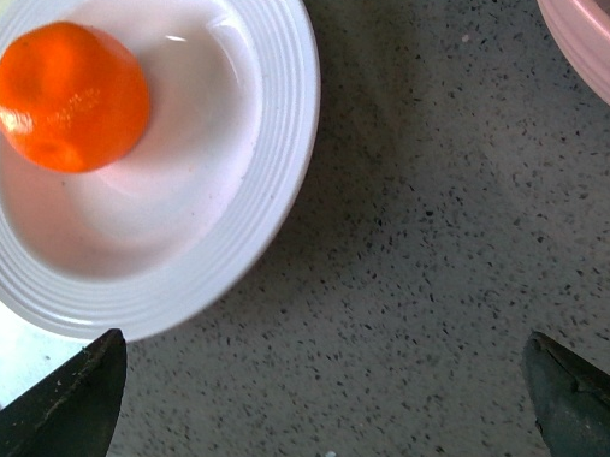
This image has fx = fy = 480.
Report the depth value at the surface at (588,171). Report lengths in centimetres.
19.4 centimetres
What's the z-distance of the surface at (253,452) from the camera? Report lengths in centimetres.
21.9 centimetres
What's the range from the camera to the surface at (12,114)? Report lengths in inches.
8.4 inches
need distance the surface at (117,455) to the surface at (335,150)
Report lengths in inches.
7.5 inches
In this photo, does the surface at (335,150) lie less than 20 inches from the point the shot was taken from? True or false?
true
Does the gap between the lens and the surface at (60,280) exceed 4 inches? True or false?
true
